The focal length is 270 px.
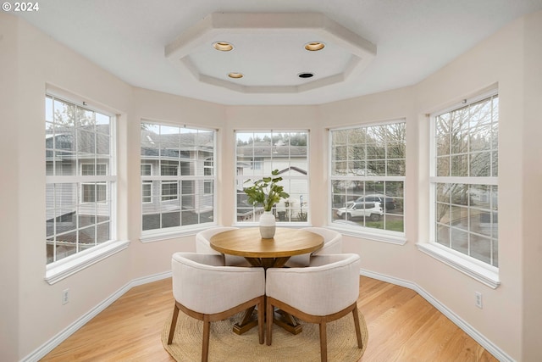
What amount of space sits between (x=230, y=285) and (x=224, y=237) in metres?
0.71

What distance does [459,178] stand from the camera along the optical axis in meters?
2.56

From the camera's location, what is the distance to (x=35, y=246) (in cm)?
200

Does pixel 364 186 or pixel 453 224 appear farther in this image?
pixel 364 186

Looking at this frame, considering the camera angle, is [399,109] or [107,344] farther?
[399,109]

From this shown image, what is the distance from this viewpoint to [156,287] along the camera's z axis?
10.6 feet

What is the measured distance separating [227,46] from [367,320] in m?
2.71

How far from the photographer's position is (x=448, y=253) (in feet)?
8.89

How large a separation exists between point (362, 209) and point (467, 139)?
1.54m

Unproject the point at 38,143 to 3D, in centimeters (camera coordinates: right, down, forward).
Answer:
(-175, -28, 203)

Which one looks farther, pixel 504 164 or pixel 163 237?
pixel 163 237

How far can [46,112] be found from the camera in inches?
87.7

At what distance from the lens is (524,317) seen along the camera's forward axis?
6.02 feet

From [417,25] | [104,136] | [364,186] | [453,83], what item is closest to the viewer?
[417,25]

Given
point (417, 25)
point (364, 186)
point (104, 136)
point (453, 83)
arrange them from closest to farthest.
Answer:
point (417, 25), point (453, 83), point (104, 136), point (364, 186)

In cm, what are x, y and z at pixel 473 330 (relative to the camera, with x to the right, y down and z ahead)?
(169, 124, 224)

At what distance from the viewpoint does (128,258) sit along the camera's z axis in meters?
3.19

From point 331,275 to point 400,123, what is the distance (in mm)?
2374

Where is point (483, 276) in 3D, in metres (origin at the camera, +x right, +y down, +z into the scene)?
(1.69, 0.76, 2.13)

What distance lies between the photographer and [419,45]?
2.19 meters

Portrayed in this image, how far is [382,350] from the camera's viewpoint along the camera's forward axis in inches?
81.7

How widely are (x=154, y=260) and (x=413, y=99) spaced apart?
12.2 ft

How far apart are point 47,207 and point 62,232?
292 mm
